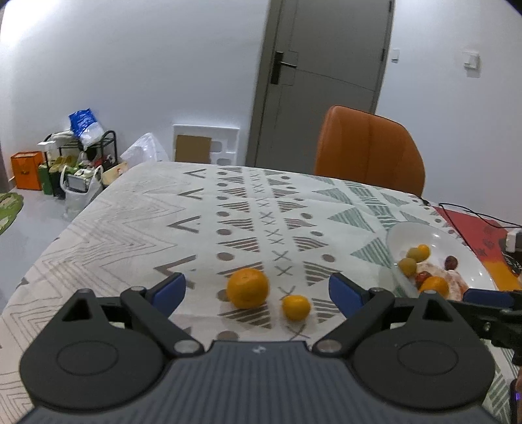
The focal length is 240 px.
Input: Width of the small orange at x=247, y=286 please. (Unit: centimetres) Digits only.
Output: 3.8
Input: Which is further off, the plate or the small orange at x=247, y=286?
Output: plate
